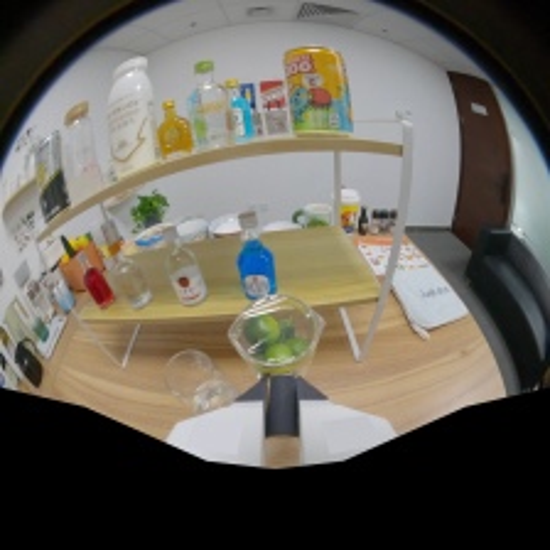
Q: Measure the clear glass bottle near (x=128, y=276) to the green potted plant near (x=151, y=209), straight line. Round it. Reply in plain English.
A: My estimate is 128cm.
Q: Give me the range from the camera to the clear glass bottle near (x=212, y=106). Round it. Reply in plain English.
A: I'd say 13cm.
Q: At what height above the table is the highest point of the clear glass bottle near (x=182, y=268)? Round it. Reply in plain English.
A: It reaches 23cm.
